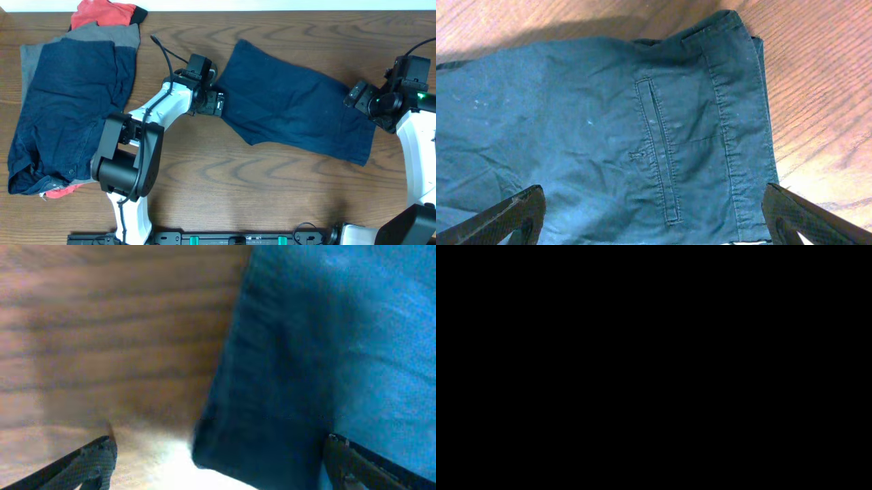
lateral gap from the gripper to the welt pocket at pixel column 658, row 157:
Right 0.2 in.
forward gap from the fingertips along the gripper's pointing direction to the welt pocket at pixel column 658, row 157:
4.9 in.
